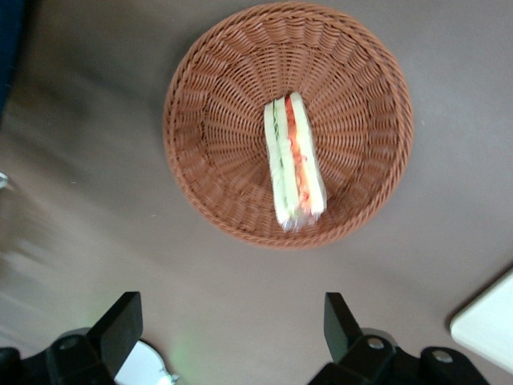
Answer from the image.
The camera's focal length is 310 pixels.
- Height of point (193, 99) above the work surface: 2.8 cm
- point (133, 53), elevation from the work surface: 0.0 cm
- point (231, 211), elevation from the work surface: 3.4 cm
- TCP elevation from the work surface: 29.2 cm
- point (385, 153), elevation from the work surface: 4.1 cm
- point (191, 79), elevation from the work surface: 4.0 cm
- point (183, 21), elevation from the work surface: 0.0 cm
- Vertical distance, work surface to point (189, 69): 5.0 cm
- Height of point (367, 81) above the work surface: 2.8 cm
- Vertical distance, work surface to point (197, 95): 2.4 cm
